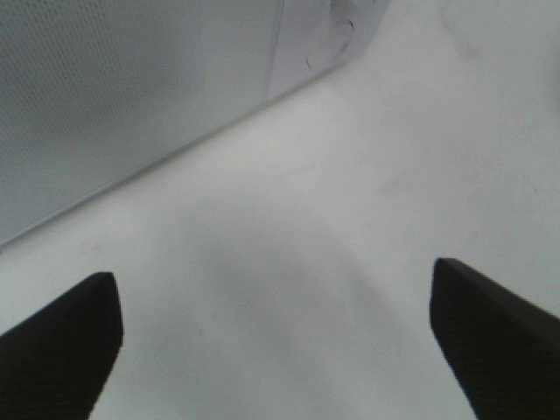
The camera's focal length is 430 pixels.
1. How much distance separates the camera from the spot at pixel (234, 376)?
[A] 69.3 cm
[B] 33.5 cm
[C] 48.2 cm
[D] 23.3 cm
D
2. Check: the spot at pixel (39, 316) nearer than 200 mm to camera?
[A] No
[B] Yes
B
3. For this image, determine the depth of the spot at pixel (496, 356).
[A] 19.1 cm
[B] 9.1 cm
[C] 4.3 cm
B
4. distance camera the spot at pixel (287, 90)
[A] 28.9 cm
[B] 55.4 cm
A
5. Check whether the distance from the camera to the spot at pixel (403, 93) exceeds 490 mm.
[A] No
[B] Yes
A
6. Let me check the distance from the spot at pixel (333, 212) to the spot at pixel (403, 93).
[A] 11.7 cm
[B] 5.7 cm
A
